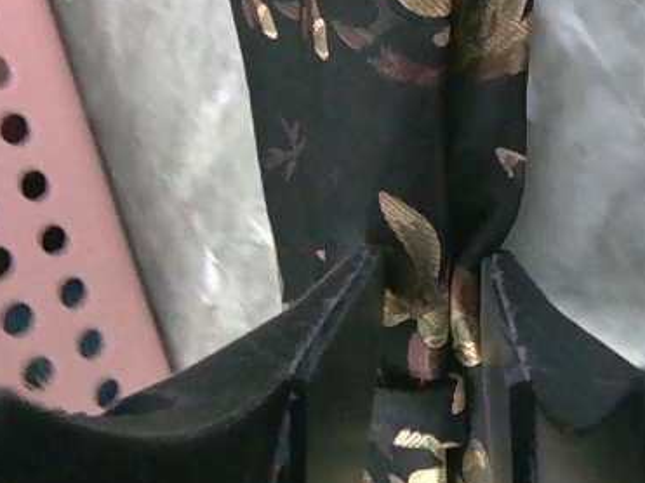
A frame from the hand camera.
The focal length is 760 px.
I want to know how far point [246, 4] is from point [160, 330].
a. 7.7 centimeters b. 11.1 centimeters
b
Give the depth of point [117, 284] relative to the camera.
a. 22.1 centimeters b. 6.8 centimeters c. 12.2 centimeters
a
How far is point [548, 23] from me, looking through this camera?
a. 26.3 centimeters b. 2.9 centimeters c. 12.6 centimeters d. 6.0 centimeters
c
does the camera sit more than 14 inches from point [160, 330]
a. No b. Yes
a
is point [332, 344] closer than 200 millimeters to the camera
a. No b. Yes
b
